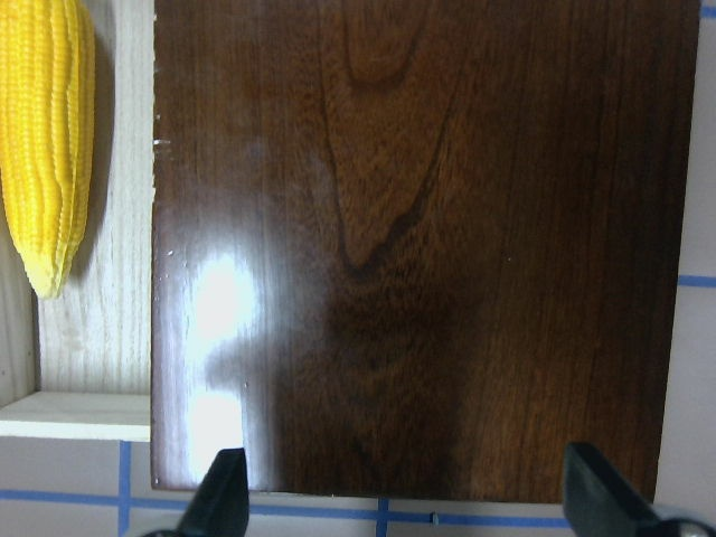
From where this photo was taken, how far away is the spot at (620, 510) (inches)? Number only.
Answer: 4.4
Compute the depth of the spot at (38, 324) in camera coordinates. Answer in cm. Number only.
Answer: 46.3
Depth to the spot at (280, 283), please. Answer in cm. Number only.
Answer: 25.6
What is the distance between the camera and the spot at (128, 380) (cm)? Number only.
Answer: 45.8
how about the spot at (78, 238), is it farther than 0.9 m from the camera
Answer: No
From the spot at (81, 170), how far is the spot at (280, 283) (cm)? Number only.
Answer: 20.2
